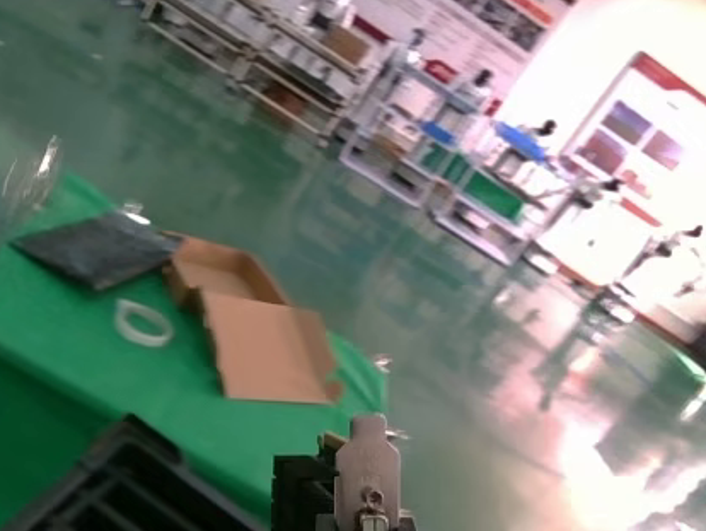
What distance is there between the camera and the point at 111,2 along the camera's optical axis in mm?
6533

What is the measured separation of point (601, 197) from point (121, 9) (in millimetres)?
5062

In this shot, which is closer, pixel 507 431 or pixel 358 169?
pixel 507 431

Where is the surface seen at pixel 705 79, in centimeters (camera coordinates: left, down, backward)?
(-343.6, -181.4, -667.0)

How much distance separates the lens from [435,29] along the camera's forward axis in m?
6.50

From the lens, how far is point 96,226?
119.5 cm

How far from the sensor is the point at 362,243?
478.5 cm

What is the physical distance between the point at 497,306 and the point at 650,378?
188.0 centimetres

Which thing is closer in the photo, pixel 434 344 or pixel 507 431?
pixel 507 431

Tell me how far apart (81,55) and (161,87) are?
645 mm

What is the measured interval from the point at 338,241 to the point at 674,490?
8.599ft

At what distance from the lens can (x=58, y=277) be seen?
1033 mm

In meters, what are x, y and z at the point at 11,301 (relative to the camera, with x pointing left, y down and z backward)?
(0.478, 0.050, -0.913)

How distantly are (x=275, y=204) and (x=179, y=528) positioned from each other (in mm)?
3925

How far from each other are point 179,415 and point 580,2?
261.57 inches

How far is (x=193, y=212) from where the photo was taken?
11.681ft

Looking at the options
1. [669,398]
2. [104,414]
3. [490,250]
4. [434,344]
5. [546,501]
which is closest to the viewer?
[104,414]

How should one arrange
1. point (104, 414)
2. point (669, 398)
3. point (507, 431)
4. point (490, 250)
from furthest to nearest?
point (490, 250)
point (669, 398)
point (507, 431)
point (104, 414)

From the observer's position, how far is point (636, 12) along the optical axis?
651.0 centimetres

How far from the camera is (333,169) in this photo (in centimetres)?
611.5

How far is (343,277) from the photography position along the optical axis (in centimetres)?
401.9

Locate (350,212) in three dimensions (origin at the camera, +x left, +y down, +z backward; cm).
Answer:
(2.4, -40.9, -524.5)
